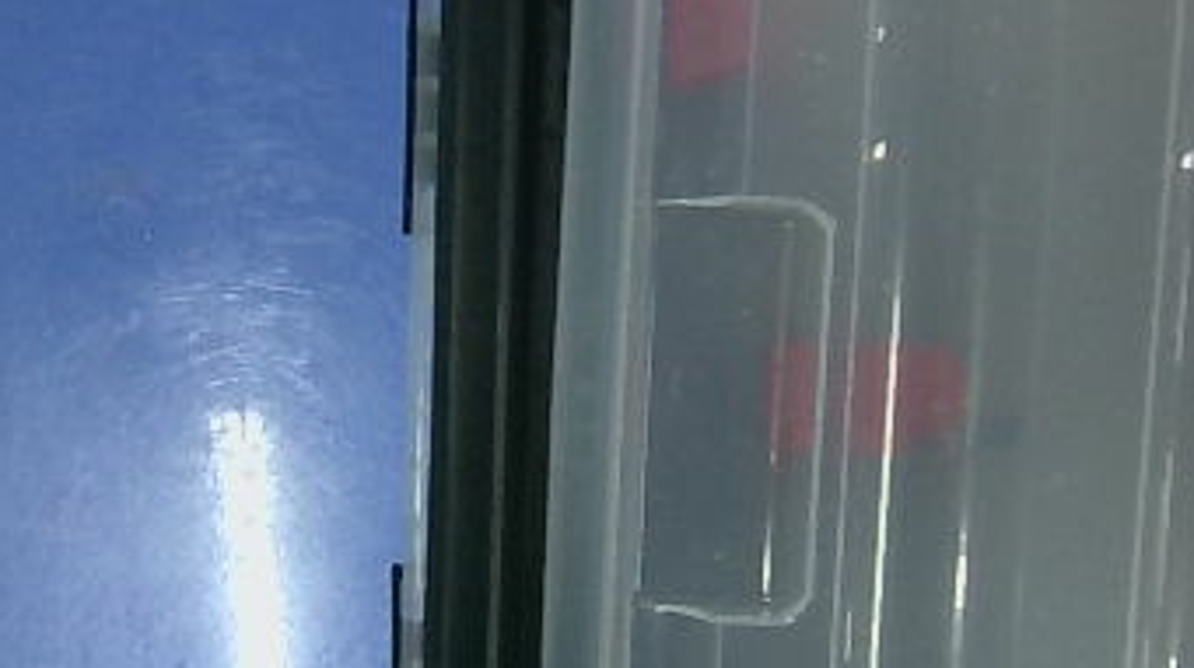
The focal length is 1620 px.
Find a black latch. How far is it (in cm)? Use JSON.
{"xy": [505, 5], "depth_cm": 31.2}
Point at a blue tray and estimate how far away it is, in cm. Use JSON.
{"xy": [15, 260], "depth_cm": 48.2}
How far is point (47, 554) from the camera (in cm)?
49.0
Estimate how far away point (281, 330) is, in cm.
48.7
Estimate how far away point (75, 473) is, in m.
0.49
